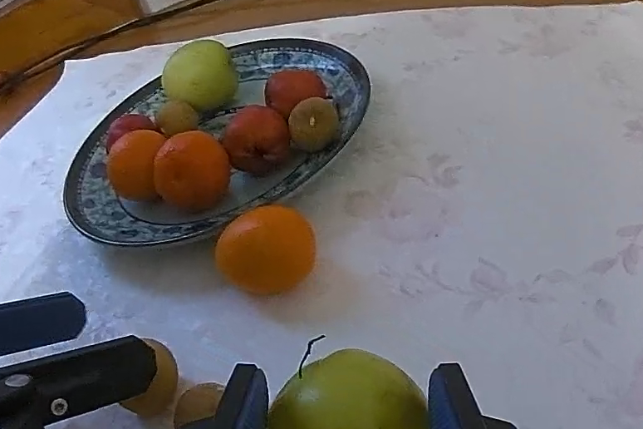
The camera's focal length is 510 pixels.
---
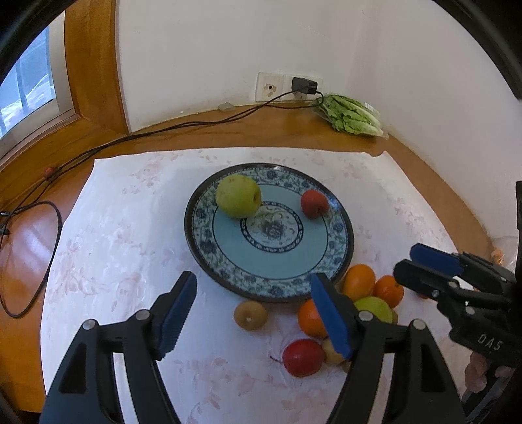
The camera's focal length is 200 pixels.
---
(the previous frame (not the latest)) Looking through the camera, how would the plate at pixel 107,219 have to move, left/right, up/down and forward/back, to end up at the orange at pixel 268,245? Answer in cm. 9.4 cm right, then 1.4 cm down, then 5.7 cm back
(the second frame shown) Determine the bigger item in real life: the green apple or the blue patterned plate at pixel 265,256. the blue patterned plate
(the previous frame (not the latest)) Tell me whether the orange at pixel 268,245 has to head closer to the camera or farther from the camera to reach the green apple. closer
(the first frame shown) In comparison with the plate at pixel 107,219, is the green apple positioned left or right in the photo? right
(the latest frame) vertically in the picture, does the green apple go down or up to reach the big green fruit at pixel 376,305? down
